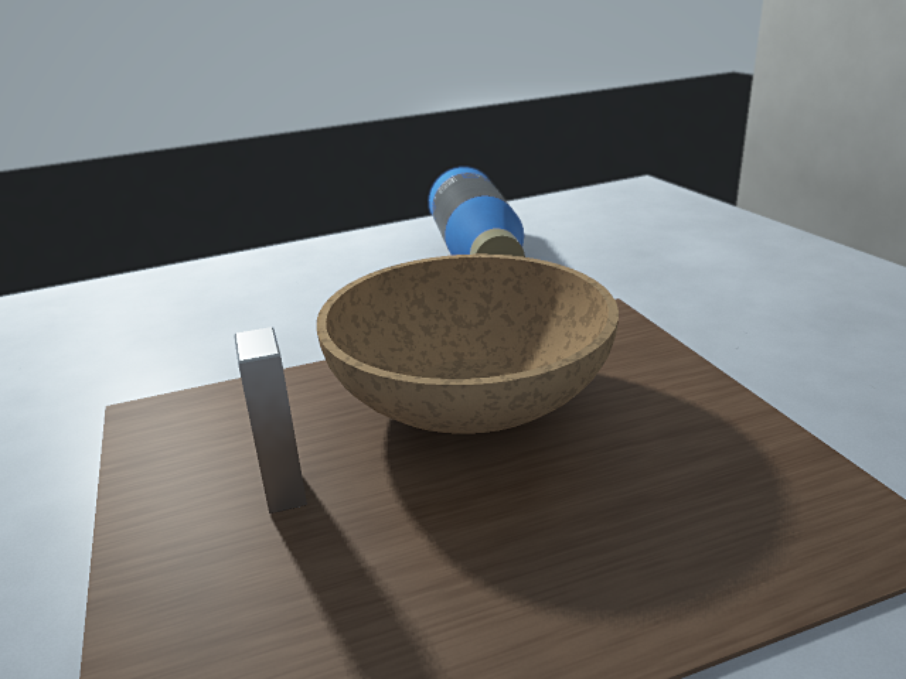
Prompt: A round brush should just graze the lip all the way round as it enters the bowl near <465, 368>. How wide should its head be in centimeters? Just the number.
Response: 11.9

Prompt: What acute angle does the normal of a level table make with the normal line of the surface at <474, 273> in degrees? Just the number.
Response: 79

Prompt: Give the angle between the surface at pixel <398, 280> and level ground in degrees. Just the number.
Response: 82

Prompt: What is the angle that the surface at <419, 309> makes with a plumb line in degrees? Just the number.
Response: 35

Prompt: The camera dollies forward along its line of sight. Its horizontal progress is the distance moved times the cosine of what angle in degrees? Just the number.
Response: 27

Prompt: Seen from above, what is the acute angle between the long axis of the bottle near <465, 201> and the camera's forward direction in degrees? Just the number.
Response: 8

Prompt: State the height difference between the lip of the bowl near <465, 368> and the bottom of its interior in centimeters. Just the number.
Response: 4.1

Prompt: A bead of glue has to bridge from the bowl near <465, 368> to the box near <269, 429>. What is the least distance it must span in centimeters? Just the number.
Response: 2.1

